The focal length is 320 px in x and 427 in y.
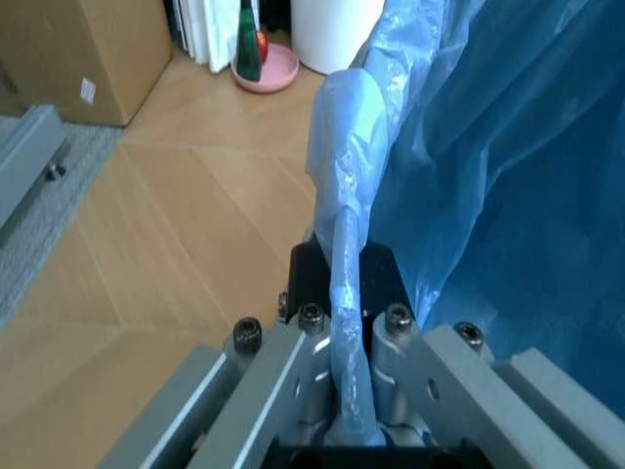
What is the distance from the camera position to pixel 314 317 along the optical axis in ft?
0.309

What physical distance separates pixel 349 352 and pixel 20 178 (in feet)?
2.695

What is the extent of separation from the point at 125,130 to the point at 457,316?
89.0 cm

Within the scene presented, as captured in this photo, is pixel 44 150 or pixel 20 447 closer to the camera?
pixel 20 447

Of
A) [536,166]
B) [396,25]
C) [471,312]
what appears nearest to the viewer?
[396,25]

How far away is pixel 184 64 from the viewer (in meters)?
1.027

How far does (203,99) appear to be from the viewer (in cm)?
92.6

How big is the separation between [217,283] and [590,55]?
55.7 cm

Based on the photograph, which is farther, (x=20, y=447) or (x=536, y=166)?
(x=20, y=447)

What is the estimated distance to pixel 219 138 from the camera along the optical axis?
0.831 metres

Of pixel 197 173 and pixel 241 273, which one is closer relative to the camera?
pixel 241 273

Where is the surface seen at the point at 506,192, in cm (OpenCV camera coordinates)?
(12.4, -2.0, 19.9)

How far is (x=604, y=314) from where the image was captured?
17.6cm

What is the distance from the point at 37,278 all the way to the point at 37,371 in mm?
155

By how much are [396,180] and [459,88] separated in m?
0.052

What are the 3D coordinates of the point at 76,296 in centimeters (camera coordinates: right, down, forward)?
(-42.6, 8.3, 56.7)

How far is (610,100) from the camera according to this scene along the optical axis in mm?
153

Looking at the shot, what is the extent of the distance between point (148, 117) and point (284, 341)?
0.940 metres

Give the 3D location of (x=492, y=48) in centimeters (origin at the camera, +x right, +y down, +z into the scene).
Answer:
(9.2, -7.1, 15.9)

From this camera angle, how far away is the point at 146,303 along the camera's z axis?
1.856 feet

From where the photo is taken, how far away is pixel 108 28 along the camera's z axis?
743 millimetres

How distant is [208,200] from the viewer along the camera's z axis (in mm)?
710

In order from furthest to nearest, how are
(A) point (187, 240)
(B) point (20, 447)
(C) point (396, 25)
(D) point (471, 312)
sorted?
1. (A) point (187, 240)
2. (B) point (20, 447)
3. (D) point (471, 312)
4. (C) point (396, 25)
